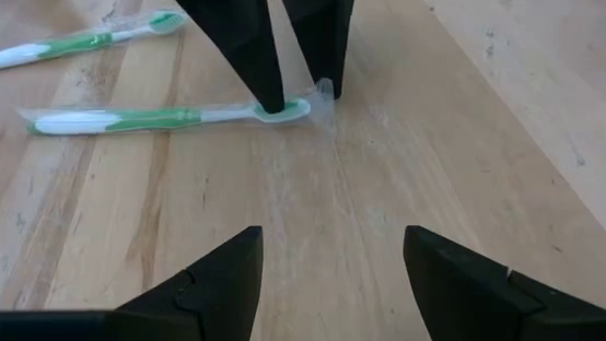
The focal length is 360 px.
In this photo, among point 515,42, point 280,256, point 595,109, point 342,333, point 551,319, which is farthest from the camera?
point 515,42

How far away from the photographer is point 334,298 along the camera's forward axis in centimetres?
13.5

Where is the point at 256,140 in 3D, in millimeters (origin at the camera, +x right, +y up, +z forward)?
(-26, 17, 196)

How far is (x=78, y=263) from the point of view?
0.524 feet

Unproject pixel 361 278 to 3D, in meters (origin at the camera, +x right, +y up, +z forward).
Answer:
(0.023, -0.043, 0.139)

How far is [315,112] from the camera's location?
205 millimetres

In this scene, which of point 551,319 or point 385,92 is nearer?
point 551,319

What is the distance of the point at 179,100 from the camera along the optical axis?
0.230 m

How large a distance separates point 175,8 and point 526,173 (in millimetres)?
304

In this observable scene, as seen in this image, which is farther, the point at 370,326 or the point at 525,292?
the point at 370,326

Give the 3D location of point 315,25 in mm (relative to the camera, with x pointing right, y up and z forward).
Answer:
(7, 83, 203)

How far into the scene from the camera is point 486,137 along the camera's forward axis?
0.583 ft

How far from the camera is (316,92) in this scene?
0.697 ft

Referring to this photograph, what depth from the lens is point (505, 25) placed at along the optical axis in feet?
0.778

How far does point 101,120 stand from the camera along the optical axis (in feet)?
0.709

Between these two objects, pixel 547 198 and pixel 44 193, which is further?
pixel 44 193

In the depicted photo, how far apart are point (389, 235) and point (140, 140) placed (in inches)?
6.01

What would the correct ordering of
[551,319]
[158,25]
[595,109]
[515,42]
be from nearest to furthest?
[551,319] < [595,109] < [515,42] < [158,25]

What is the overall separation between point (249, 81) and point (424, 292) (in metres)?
0.127

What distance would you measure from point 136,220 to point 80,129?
3.53 inches

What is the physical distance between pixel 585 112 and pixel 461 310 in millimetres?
163

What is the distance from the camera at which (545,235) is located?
0.141 meters

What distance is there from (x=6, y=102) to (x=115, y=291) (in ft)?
0.656
